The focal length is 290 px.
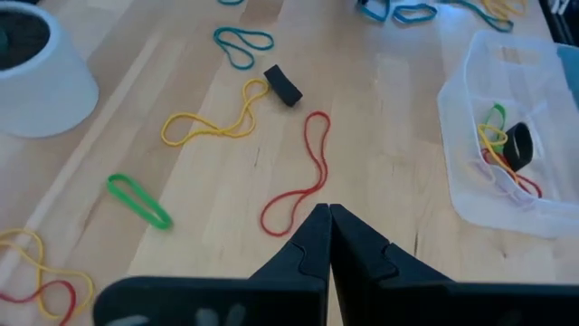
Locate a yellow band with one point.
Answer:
[213, 122]

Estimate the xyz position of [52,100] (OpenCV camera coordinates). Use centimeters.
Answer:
(-20.9, -5.7, 25.3)

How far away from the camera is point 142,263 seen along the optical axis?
0.234 m

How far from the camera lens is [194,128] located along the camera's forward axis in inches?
11.83

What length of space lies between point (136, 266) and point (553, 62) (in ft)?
1.964

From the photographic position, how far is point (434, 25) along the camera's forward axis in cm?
43.7

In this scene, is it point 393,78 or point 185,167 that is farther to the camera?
point 393,78

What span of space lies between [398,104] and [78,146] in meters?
0.344

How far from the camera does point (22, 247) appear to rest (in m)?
0.229

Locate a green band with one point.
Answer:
[137, 199]

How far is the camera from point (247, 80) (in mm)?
340

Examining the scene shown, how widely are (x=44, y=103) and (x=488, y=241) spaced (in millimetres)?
423

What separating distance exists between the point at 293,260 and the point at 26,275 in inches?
10.36

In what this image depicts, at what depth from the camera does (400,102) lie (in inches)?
13.90

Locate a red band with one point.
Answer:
(310, 189)

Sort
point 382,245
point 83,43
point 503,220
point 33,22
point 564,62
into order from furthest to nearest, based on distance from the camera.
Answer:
point 564,62 > point 83,43 > point 503,220 > point 33,22 > point 382,245

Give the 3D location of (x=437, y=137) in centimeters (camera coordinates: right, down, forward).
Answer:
(16.7, -3.3, 33.4)

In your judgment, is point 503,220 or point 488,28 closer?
point 503,220

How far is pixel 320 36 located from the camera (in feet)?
1.288

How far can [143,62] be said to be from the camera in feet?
1.094
